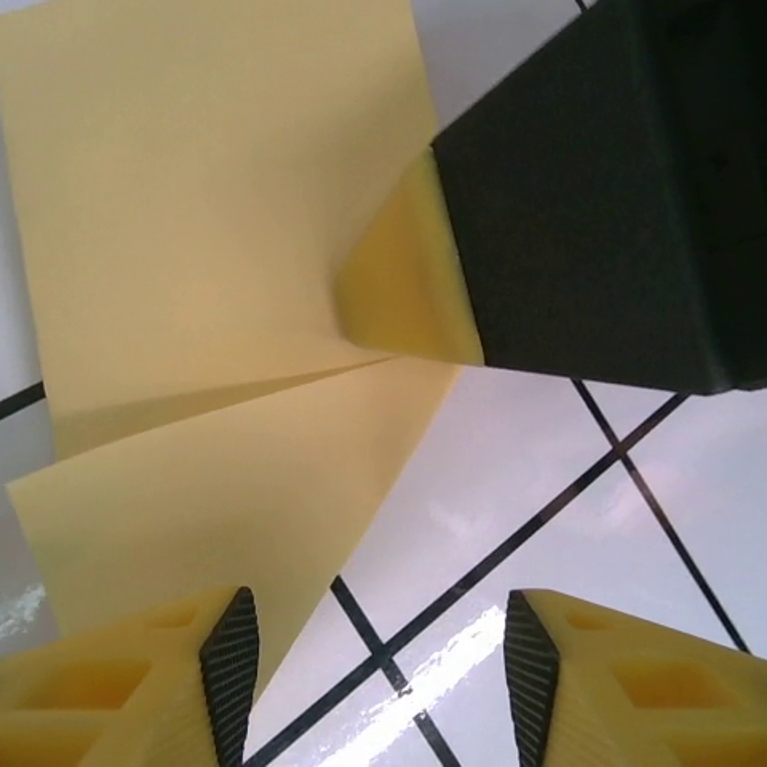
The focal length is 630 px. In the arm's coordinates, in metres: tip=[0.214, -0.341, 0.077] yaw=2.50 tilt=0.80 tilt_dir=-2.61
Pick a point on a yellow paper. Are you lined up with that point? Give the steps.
Yellow paper: pixel (256, 494)
Where the gripper would land if lowered straight down: (281, 594)
Gap right in the image ≈ -0.007 m
Gap up in the image ≈ 0.023 m
Image right, in the arm's axes = (cos(yaw), sin(yaw)) = (cos(2.50), sin(2.50)) = (-0.801, 0.598)
Image up, in the arm's axes = (-sin(yaw), cos(yaw)) = (-0.598, -0.801)
Move = gap right × image right + gap up × image up = -0.007 × (-0.801, 0.598) + 0.023 × (-0.598, -0.801) = (-0.008, -0.023) m
Goal = tip + move = (0.214, -0.341) + (-0.008, -0.023) = (0.206, -0.364) m
Length of the move = √((-0.008)² + (-0.023)²) = 0.024 m
Lined up (within 0.02 m)? 0.024 ≥ 0.02, so no
